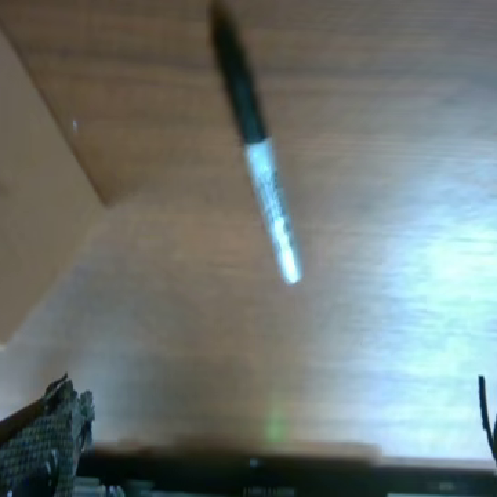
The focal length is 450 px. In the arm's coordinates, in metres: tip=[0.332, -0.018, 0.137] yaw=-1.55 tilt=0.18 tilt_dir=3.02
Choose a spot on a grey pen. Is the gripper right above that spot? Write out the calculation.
Grey pen: pixel (225, 40)
Going straight down, the gripper lands at: (299, 144)
Gap right in the image ≈ -0.033 m
Gap up in the image ≈ 0.047 m
Image right, in the arm's axes = (cos(yaw), sin(yaw)) = (cos(-1.55), sin(-1.55)) = (0.021, -1.000)
Image up, in the arm's axes = (-sin(yaw), cos(yaw)) = (1.000, 0.021)
Move = gap right × image right + gap up × image up = -0.033 × (0.021, -1.000) + 0.047 × (1.000, 0.021) = (0.046, 0.034) m
Goal = tip + move = (0.332, -0.018) + (0.046, 0.034) = (0.378, 0.016) m
Distance to move = √(0.046² + 0.034²) = 0.057 m
Lined up (within 0.02 m)? 0.057 ≥ 0.02, so no
